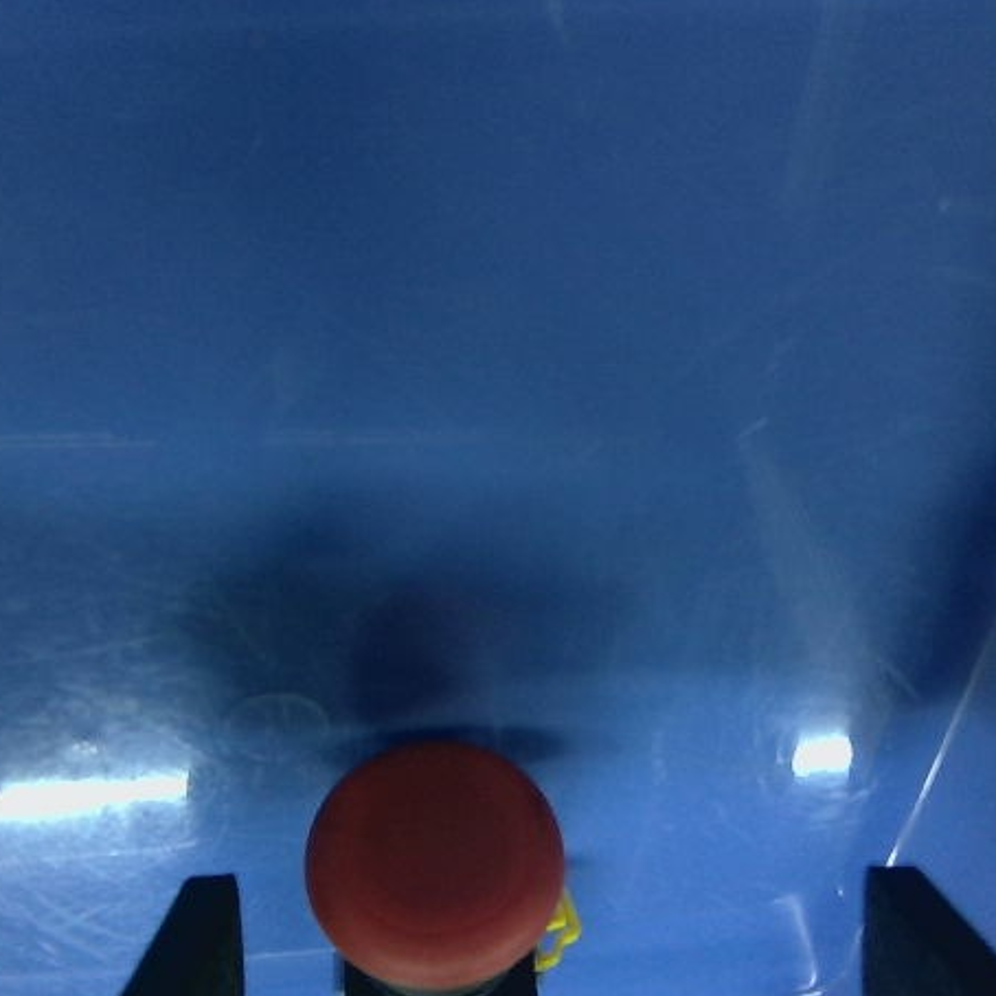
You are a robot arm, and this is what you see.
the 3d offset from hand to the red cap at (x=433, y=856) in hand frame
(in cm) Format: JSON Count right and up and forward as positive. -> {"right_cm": -1.7, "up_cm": 1.0, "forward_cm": -1.0}
